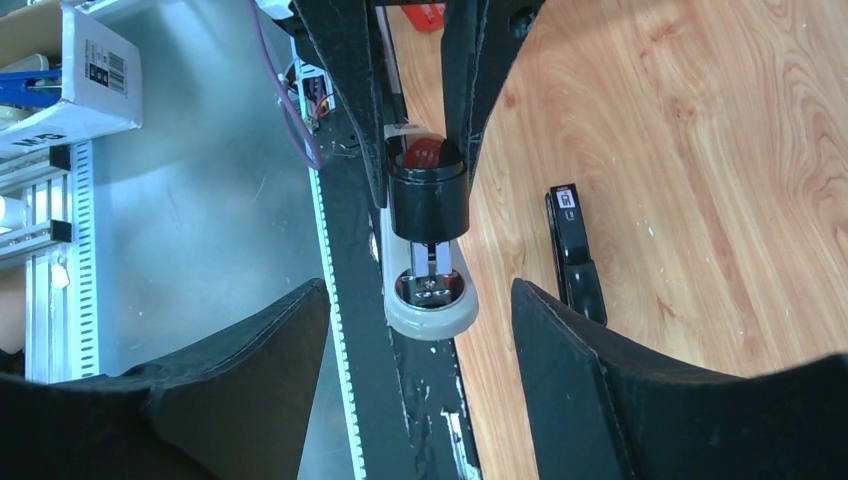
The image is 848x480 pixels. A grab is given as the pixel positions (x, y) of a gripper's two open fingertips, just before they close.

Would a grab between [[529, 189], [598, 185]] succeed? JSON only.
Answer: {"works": false, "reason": "off_balance"}

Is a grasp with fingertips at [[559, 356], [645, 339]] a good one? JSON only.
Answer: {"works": false, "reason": "misses"}

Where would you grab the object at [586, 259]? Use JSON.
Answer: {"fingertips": [[545, 250], [597, 242]]}

